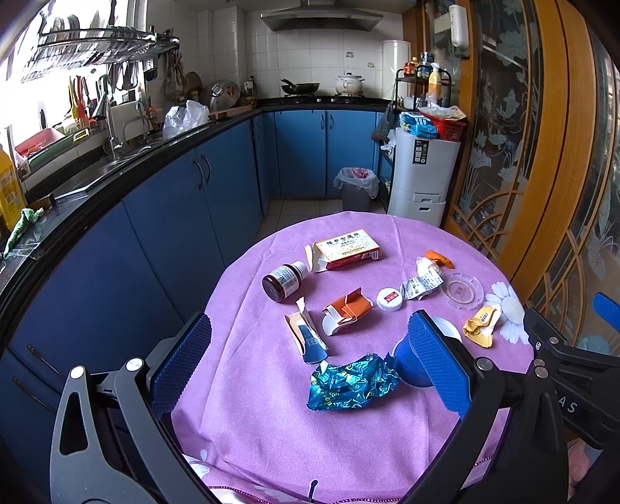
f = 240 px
Give the true size of the orange-and-white cardboard carton located at (352, 247) along its longest axis. Tell me briefly.
Answer:
around 0.127m
Camera distance of the orange-and-white cardboard carton located at (352, 247)? Tell me briefly.
Answer:
I'd say 0.413m.
Which of the white cap located at (388, 298) and the blue foil wrapper located at (349, 385) is at the greater distance from the camera? Tell me briefly.
Answer:
the white cap
